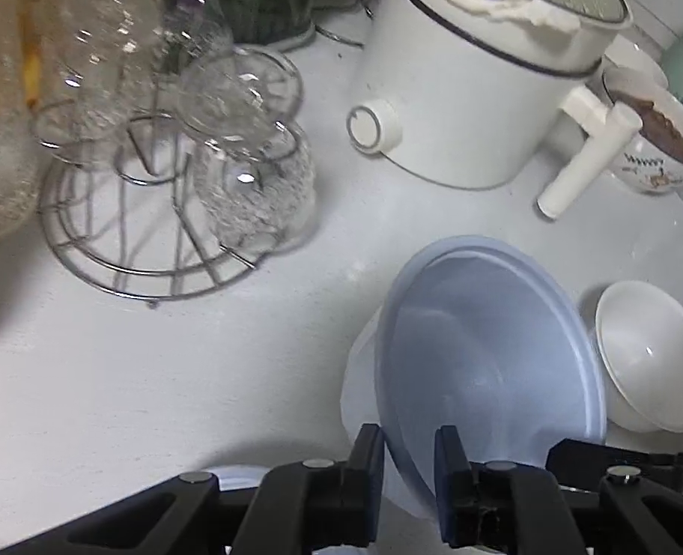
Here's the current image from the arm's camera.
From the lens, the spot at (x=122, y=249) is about 12.9 inches away.
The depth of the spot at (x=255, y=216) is 11.6 inches.
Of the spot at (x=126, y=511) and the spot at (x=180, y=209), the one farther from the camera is the spot at (x=180, y=209).
